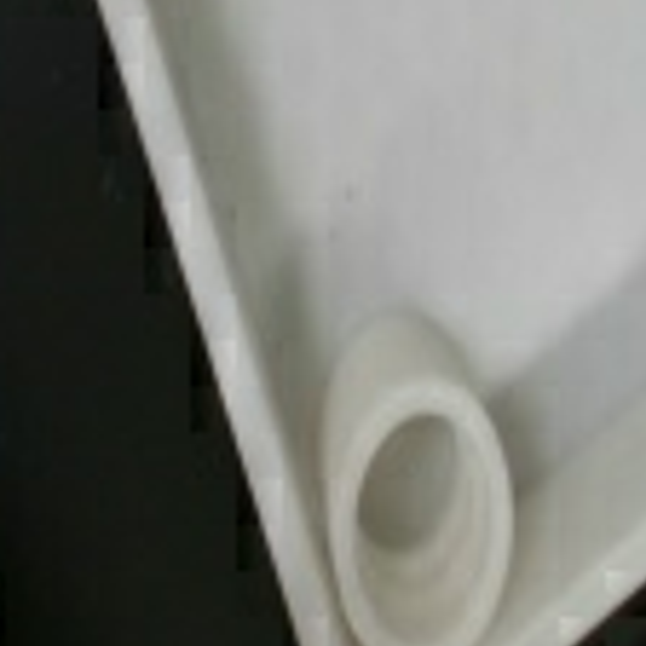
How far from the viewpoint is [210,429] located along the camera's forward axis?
0.610 ft

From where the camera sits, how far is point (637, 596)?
20.6cm

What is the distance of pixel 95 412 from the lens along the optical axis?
0.18 metres

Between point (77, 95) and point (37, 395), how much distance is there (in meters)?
0.04

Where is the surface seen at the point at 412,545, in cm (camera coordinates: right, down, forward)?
(1.8, 2.6, 18.9)

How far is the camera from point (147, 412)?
18.4 centimetres

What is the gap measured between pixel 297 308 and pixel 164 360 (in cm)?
2.7

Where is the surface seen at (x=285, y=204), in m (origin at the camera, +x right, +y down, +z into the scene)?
(-0.007, -0.013, 0.178)

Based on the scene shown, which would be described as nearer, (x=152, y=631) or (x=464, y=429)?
(x=464, y=429)

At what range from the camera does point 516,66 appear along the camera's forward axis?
18.1 cm

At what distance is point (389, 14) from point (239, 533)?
6.7 cm

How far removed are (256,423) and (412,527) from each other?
0.05m

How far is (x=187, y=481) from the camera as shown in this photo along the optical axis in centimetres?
18.7

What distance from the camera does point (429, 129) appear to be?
0.591ft

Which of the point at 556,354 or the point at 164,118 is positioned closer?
the point at 164,118

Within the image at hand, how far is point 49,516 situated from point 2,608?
0.01 m

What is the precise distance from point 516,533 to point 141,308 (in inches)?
3.18

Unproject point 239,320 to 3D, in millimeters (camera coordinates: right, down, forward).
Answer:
(-14, 0, 153)

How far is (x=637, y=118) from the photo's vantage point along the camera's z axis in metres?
0.19

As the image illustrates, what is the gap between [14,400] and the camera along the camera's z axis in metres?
0.18

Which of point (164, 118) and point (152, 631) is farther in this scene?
point (152, 631)
